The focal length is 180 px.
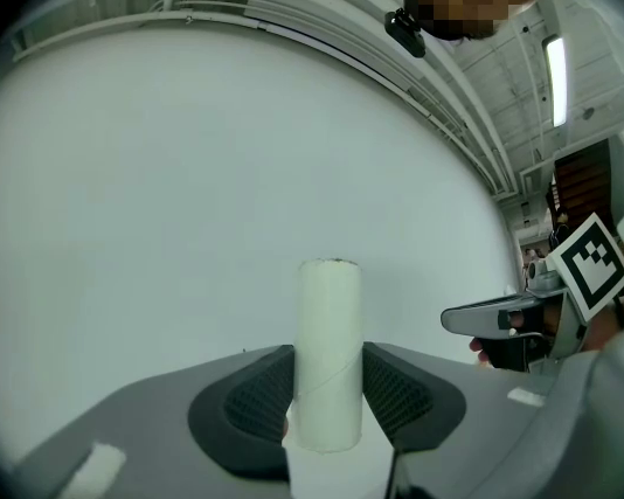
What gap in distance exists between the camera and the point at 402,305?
1.681 ft

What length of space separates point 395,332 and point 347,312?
19.37 inches

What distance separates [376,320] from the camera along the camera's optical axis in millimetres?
456

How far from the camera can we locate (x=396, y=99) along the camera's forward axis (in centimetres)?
100.0

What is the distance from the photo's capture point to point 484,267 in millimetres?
1020

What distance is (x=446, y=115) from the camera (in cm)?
112.3

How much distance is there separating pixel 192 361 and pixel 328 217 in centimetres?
44.9

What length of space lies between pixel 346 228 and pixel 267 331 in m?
0.328

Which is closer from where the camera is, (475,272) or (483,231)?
(475,272)

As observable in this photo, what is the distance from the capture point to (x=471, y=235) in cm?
99.2

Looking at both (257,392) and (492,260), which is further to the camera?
(492,260)

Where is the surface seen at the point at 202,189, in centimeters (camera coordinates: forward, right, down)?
(35.0, -23.9, -13.0)

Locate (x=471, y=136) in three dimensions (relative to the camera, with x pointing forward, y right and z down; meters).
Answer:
(1.253, 1.635, -1.235)

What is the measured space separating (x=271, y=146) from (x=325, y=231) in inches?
10.99

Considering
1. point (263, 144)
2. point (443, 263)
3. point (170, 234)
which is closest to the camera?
point (170, 234)

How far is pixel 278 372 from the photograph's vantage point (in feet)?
0.289

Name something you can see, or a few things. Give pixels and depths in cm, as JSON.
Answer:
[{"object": "tube", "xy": [328, 352], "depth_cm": 9.5}]

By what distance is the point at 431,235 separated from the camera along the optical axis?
695 mm
